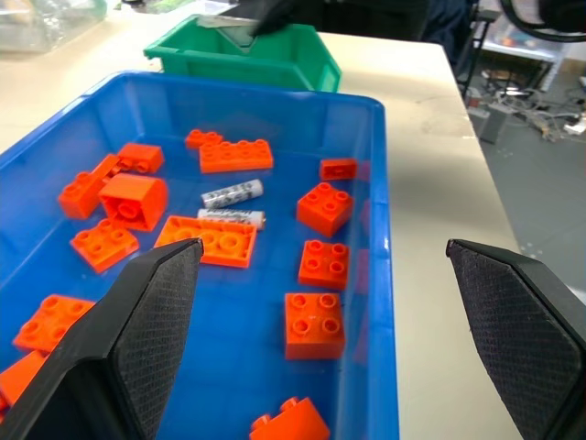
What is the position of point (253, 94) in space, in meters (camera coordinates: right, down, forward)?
(-0.033, -0.109, 0.300)

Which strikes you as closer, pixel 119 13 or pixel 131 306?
pixel 131 306

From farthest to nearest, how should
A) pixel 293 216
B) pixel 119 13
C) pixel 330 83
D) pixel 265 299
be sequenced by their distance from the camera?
pixel 119 13, pixel 330 83, pixel 293 216, pixel 265 299

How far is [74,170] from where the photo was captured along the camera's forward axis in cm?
25.6

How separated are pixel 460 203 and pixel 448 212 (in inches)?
0.86

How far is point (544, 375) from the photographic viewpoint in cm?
6.2

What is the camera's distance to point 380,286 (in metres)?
0.157

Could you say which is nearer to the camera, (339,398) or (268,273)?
(339,398)

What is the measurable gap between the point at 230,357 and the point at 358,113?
213mm

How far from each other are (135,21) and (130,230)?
565mm

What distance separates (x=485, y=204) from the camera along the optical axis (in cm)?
30.8

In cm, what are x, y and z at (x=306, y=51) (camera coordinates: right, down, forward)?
(1.5, -18.7, 38.6)

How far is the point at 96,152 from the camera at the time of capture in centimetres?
27.9

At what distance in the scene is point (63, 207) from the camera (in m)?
0.246

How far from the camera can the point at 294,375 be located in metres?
0.181

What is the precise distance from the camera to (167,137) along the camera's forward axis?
1.087ft

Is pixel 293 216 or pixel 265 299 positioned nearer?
pixel 265 299

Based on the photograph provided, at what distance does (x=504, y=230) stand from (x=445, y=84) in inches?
12.26

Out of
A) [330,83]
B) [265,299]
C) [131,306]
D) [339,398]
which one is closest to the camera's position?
[131,306]

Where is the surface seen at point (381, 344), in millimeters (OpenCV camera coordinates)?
(34, 46, 136)

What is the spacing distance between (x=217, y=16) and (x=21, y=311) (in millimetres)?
336

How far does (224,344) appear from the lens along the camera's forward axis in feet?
0.626

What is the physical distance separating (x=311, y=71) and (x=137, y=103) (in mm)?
189
